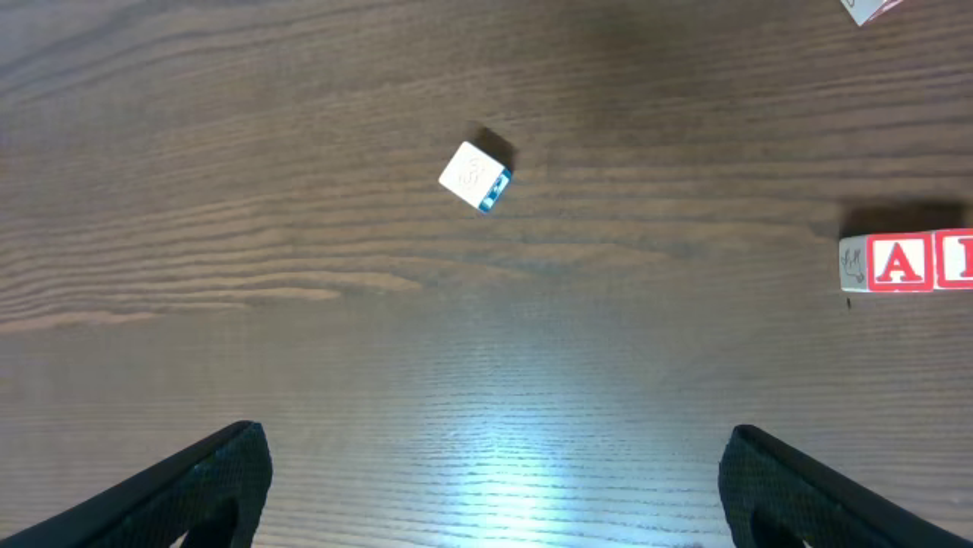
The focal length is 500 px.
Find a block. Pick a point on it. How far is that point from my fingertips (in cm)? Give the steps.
Where the fingertips would meet: pixel (485, 450), depth ≈ 9.5 cm
Block: pixel (475, 177), depth ≈ 29.7 cm
Forward = object depth - fingertip depth = 29.7 - 9.5 = 20.2 cm
Right of the fingertips ≈ -0.8 cm
Down from the fingertips ≈ -9.3 cm
Distance = sqrt(forward^2 + right^2 + down^2) = sqrt(20.2^2 + (-0.8)^2 + (-9.3)^2) = 22.3 cm
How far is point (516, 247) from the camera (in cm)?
32.2
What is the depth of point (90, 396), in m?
0.395
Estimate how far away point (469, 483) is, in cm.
32.9
